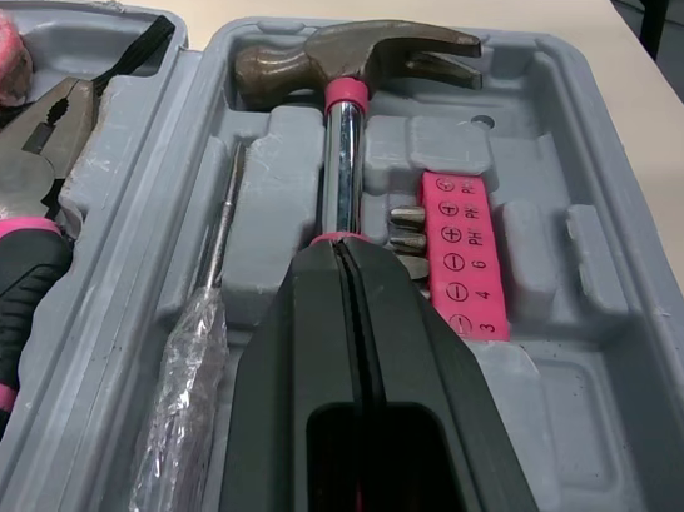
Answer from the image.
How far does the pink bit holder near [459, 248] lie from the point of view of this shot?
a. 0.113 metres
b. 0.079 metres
a.
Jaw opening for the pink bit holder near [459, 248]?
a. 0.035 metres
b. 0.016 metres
b.
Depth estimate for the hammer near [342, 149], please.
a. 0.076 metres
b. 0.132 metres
b.
